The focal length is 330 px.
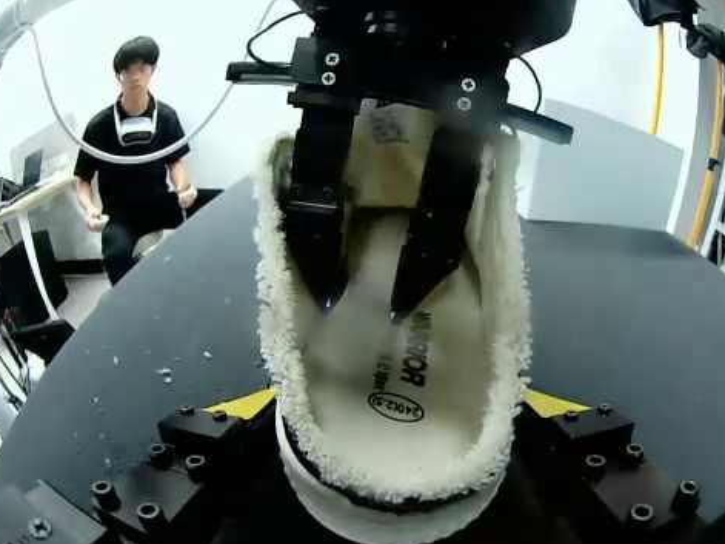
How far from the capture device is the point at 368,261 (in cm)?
15.6

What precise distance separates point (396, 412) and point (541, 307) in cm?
13.9

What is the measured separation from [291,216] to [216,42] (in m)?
1.558

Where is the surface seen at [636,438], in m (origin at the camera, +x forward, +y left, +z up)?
(0.090, -0.118, -0.074)

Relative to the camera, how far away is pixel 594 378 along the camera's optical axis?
127mm

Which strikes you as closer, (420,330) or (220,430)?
(220,430)

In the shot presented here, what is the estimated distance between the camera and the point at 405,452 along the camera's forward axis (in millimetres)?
76

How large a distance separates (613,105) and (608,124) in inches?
48.38

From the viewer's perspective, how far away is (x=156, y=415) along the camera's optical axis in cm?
11.2

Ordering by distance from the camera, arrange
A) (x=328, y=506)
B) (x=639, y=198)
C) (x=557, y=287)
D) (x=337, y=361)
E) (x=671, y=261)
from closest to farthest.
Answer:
(x=328, y=506)
(x=337, y=361)
(x=557, y=287)
(x=671, y=261)
(x=639, y=198)

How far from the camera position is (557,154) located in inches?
11.44

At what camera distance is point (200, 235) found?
28.6 cm

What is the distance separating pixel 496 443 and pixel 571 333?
13.0 centimetres

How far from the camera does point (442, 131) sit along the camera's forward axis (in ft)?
0.352

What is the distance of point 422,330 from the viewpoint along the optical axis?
12.5 cm

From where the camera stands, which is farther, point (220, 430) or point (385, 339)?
point (385, 339)

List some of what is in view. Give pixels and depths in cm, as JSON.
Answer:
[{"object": "shoe", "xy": [368, 490], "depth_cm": 5.7}, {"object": "insole", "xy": [420, 376], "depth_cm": 10.5}]

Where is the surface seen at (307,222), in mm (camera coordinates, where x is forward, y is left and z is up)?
(123, 22, 19)
